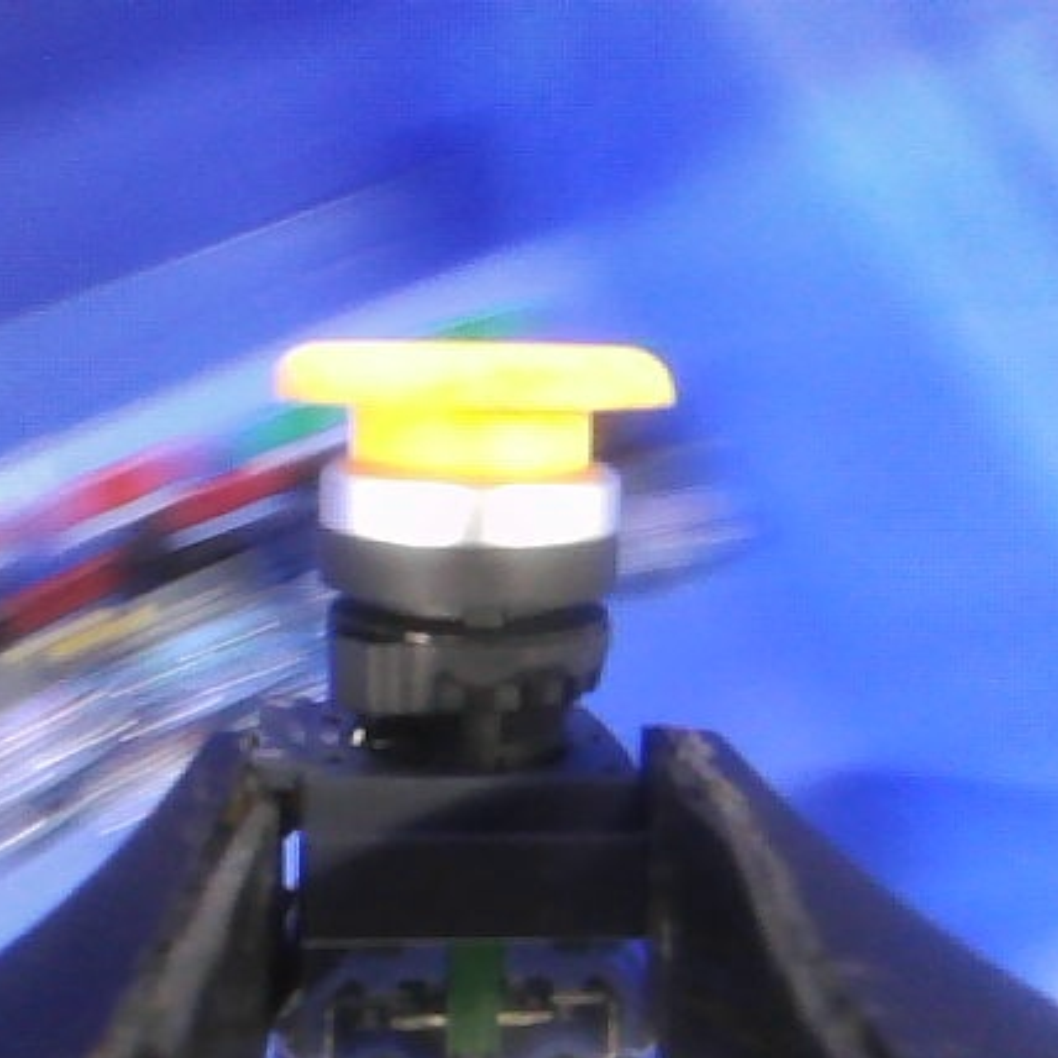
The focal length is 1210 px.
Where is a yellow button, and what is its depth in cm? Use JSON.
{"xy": [441, 409], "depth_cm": 9.7}
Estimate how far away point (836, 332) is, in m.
0.297
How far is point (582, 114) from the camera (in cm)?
36.9
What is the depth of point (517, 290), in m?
0.424
